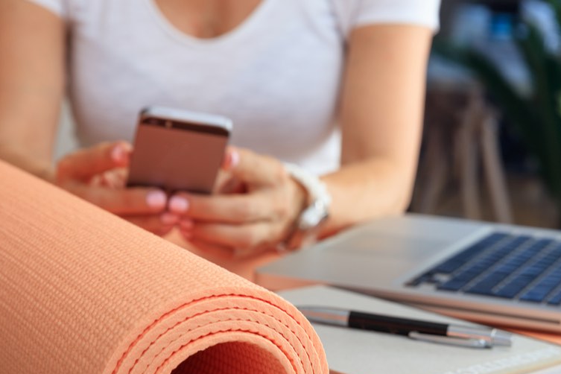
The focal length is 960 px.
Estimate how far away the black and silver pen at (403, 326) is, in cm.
62.6
